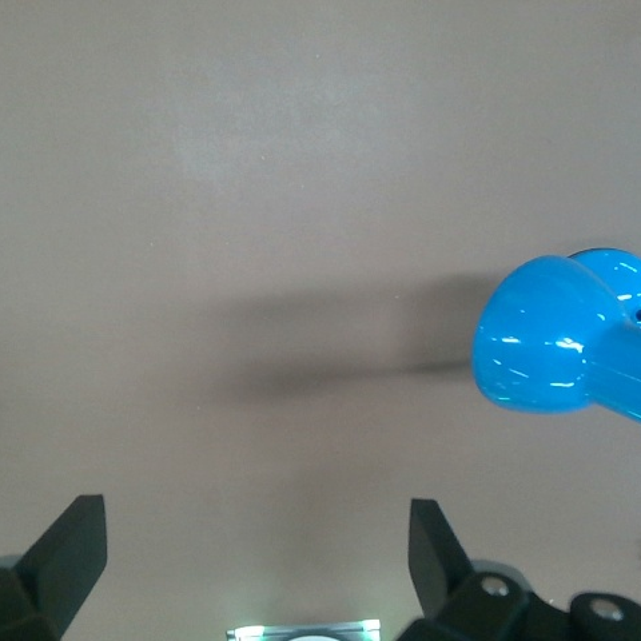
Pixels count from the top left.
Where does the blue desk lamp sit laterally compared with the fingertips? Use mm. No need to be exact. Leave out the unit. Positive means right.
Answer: 181
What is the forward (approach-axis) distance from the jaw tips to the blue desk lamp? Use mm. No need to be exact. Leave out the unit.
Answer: 152
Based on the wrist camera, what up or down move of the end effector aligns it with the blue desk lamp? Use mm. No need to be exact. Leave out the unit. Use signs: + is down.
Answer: -35
